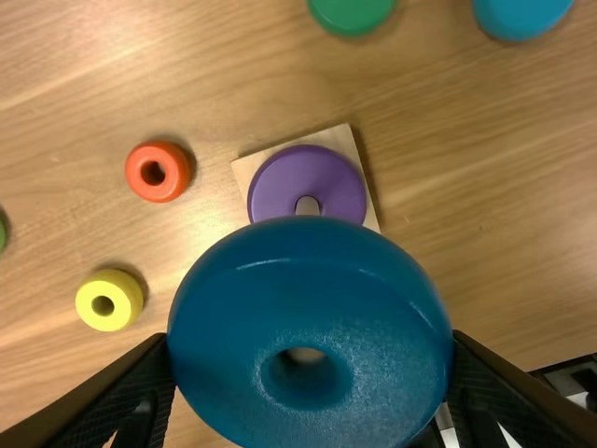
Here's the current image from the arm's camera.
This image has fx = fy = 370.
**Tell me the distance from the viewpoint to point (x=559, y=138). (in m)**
I'd say 0.259 m.

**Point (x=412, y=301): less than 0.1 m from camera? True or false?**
true

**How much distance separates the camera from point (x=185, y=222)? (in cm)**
It's roughly 27.7 cm from the lens.

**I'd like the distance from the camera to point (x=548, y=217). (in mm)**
Roughly 274 mm from the viewpoint.

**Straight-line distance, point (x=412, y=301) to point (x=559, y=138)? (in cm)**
Approximately 25.8 cm.

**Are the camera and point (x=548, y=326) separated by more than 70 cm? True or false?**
false

